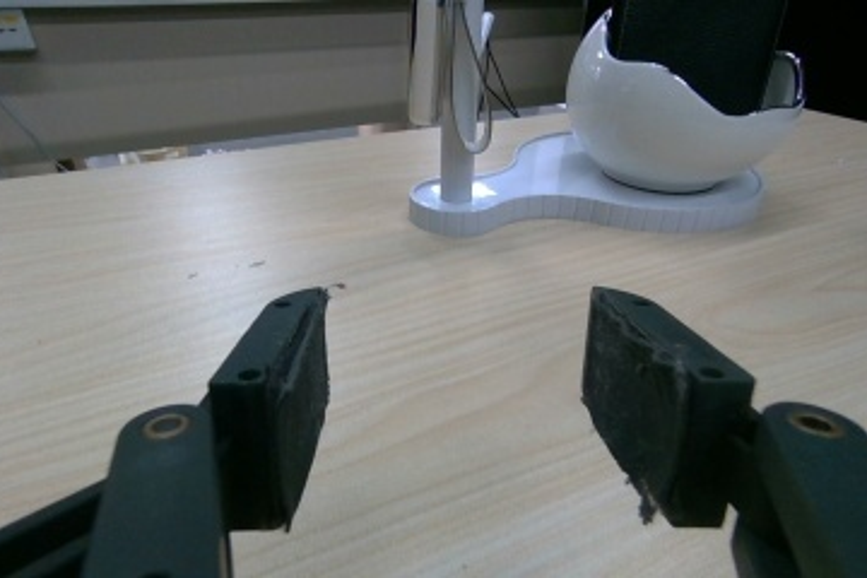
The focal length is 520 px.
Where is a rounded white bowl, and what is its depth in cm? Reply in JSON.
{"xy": [658, 138], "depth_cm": 29.2}
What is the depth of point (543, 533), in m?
0.150
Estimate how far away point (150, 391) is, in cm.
19.5
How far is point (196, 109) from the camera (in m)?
1.496
